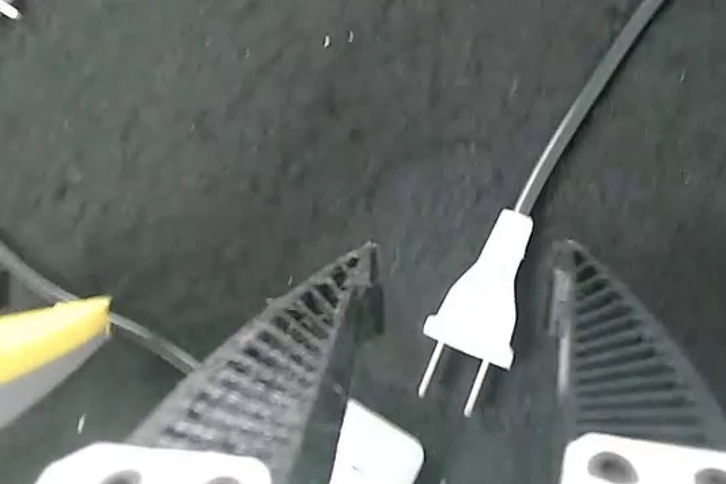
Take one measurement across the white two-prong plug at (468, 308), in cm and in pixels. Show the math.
Actual size ≈ 2.0 cm
Opposite edges: (442, 305), (516, 316)
Apparent size = sqrt((516 - 442)^2 + (316 - 305)^2) = 75 px
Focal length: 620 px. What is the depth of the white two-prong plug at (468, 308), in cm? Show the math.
Depth = focal length * actual size / apparent size = 620 * 2.0 / 75 = 16.5 cm
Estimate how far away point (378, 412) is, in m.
0.171
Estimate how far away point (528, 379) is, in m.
0.164
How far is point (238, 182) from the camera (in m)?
0.199
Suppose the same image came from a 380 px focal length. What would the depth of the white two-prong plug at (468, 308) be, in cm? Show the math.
Depth = focal length * actual size / apparent size = 380 * 2.0 / 75 = 10.1 cm
